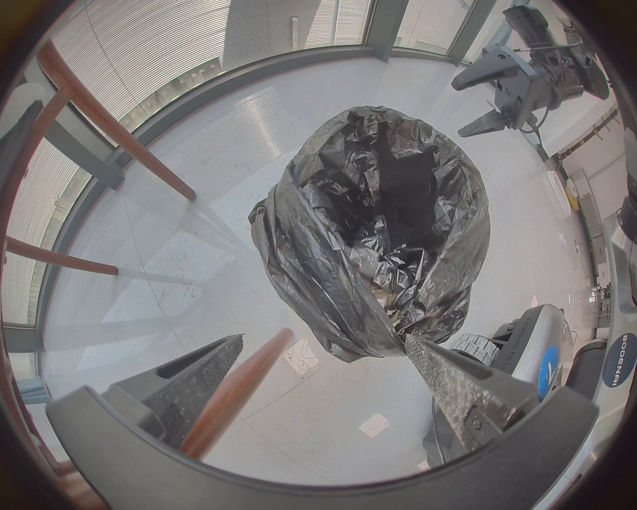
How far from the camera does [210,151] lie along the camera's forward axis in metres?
0.402

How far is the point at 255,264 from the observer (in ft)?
1.182

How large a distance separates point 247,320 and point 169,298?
209 millimetres

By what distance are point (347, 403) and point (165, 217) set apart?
640 mm

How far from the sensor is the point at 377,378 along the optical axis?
0.330 meters

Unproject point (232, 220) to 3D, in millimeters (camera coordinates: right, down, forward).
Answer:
(-199, -81, 372)

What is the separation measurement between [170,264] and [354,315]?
1.471 feet

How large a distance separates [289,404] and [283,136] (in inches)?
26.72

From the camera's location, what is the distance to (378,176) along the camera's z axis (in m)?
0.189

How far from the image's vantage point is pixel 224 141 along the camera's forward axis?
41.1cm

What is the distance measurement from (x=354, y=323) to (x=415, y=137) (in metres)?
0.216

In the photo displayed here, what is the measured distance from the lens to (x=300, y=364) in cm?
32.9

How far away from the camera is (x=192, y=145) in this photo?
0.403m

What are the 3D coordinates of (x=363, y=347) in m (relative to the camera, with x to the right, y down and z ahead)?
(0.032, 0.064, 0.110)

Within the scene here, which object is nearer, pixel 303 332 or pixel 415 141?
pixel 415 141

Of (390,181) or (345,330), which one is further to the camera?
(390,181)

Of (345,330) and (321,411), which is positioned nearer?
(345,330)

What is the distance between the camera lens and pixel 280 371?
1.058 feet

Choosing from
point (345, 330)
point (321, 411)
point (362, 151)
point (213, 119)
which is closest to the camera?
point (345, 330)

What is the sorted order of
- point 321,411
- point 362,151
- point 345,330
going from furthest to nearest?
point 321,411 > point 362,151 > point 345,330

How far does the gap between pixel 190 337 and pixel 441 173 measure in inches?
21.55

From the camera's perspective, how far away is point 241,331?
0.334 m

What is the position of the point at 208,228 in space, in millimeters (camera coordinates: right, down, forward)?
(-256, -63, 364)
